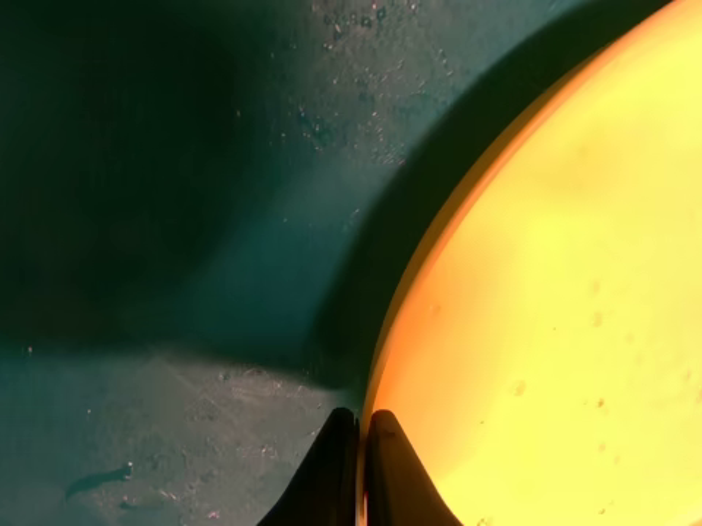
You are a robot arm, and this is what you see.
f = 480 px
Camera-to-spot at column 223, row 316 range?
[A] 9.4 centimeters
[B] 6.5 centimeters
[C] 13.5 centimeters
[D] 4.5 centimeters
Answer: A
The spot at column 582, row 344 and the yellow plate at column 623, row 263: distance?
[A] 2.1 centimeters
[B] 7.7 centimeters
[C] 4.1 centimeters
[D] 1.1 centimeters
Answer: A
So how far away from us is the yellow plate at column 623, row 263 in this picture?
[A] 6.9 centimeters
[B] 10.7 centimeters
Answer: B
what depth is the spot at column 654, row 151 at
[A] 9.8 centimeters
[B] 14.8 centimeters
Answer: A
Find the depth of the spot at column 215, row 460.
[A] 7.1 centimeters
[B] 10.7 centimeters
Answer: B
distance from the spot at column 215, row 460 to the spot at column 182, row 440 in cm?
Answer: 1.0 centimeters
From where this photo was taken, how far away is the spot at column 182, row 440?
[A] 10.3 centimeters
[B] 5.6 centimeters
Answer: A
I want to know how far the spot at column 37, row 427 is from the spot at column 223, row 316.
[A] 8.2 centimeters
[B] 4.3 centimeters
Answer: B
